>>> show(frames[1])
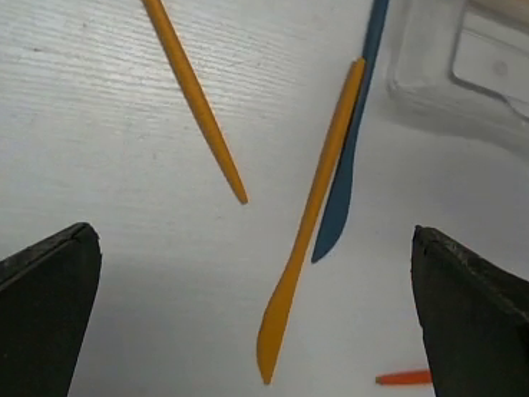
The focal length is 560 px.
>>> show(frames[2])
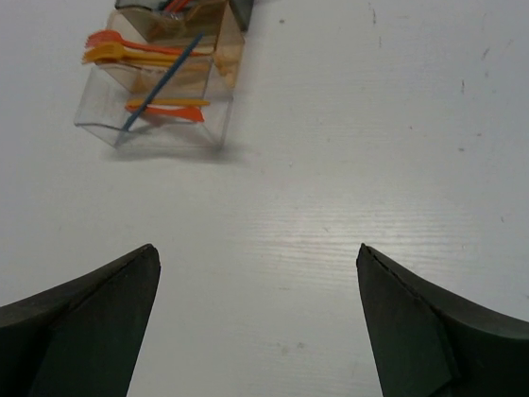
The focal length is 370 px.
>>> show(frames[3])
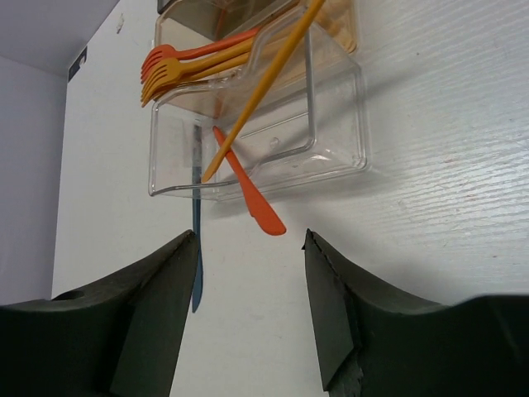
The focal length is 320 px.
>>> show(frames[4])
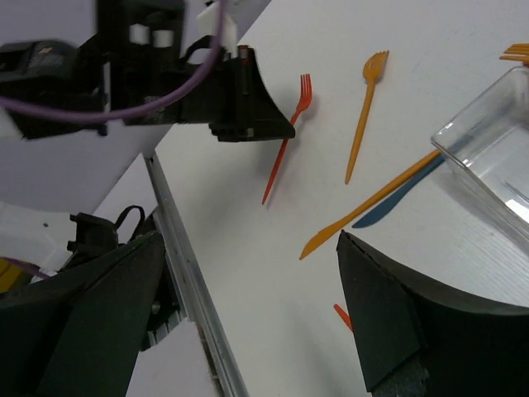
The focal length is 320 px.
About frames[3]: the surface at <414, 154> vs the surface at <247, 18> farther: The surface at <247, 18>.
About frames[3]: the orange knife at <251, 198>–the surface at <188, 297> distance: 7.3 cm.
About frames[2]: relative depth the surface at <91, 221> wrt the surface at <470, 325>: 38.0 cm.
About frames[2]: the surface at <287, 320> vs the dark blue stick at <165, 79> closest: The surface at <287, 320>.
